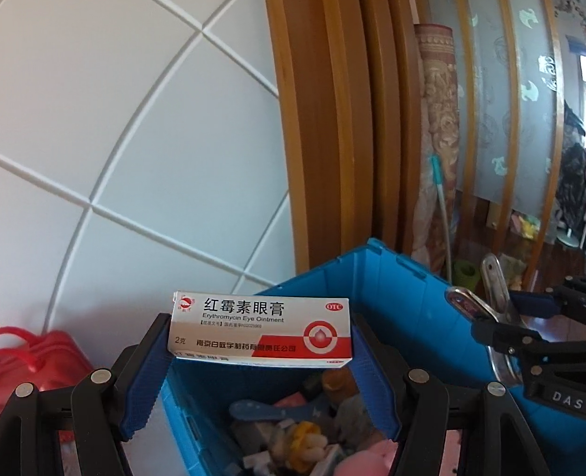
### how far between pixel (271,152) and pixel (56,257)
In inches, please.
21.6

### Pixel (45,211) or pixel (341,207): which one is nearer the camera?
pixel (45,211)

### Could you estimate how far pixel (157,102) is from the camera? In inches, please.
18.7

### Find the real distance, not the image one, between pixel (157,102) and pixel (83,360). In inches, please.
21.6

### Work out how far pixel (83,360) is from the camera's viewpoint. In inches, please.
17.0

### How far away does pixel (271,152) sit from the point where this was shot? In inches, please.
27.0

